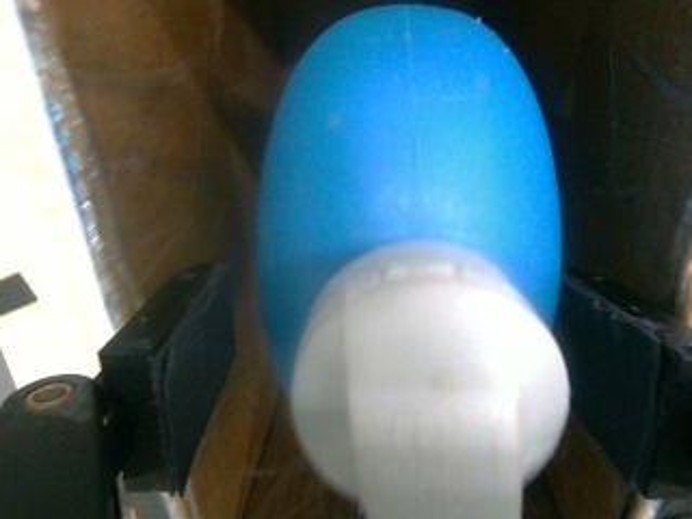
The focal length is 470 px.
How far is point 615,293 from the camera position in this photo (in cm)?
7.5

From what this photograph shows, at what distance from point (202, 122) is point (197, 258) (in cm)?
3.5

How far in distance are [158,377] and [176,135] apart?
6.1 centimetres

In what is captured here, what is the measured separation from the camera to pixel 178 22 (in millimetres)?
106

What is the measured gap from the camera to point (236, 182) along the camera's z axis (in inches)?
5.49

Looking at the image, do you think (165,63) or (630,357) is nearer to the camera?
(630,357)

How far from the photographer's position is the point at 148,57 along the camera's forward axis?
93 millimetres

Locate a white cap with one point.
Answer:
[431, 366]

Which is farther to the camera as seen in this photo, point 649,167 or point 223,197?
point 223,197

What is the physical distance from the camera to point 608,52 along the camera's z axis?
0.10 metres

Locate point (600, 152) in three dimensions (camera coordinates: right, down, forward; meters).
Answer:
(0.055, -0.023, 0.101)

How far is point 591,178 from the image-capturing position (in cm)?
10.6

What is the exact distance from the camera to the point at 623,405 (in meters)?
0.07

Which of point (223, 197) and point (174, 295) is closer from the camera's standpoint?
point (174, 295)

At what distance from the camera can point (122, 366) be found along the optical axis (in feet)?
0.20

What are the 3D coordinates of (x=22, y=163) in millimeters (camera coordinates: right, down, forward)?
(-182, -54, 259)

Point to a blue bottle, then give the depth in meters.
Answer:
(407, 163), 0.064 meters

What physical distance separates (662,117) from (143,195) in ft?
0.31

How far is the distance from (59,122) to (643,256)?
0.09 m
